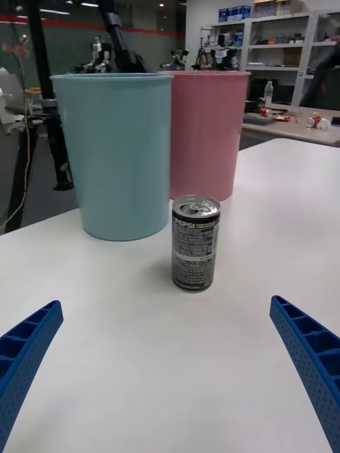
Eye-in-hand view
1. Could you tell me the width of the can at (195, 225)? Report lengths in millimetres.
48 mm
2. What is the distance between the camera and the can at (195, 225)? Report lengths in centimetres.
28.2 cm
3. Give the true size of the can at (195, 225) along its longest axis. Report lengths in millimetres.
112 mm
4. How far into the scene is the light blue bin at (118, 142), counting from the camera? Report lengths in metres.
0.346 m
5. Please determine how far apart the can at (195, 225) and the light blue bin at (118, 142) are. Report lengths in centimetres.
15.1 cm
